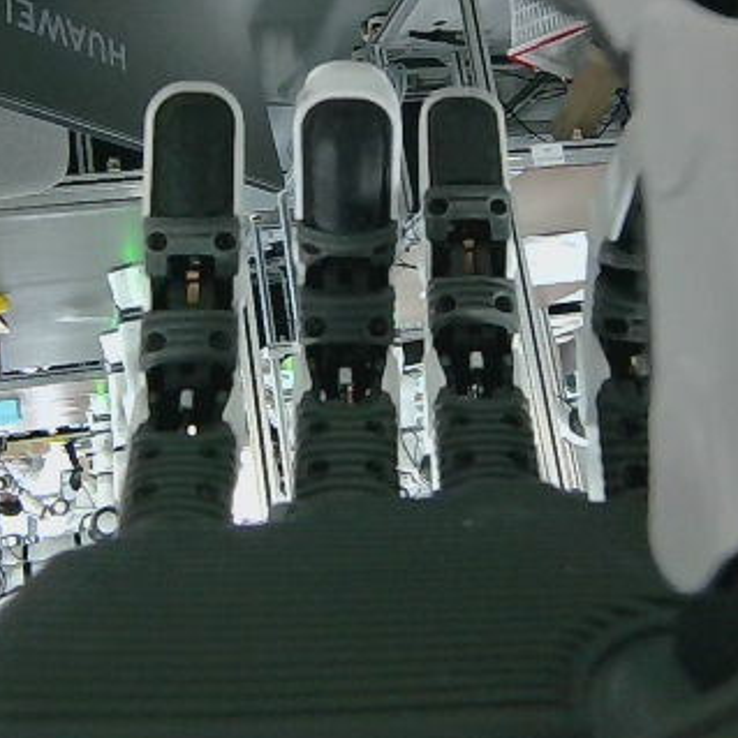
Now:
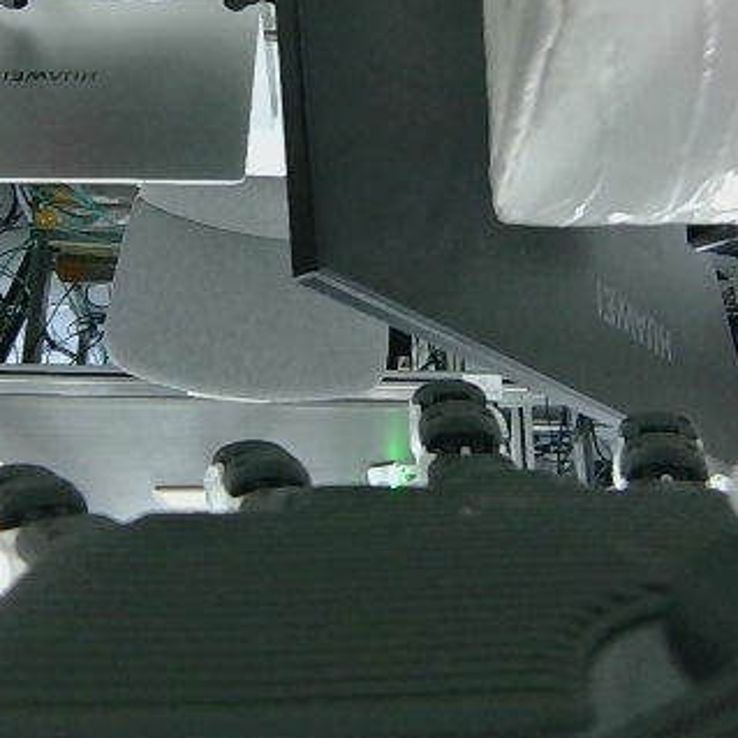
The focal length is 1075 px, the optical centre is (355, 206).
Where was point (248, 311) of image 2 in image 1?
out of view
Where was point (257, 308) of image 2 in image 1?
out of view
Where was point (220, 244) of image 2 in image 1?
out of view
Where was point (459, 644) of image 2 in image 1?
on the gripper
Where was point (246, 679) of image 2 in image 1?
on the gripper
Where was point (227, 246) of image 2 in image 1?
out of view
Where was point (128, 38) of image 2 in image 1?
out of view
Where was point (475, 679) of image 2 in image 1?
on the gripper
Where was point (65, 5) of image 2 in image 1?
out of view
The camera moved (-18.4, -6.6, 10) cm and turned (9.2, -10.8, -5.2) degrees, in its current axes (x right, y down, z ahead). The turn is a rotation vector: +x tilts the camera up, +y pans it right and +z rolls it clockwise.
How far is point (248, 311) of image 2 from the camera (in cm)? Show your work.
In image 1: out of view, so can't triangulate
Depth ~ 161.4 cm
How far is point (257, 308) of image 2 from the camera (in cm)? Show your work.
In image 1: out of view, so can't triangulate
Depth ~ 161.9 cm
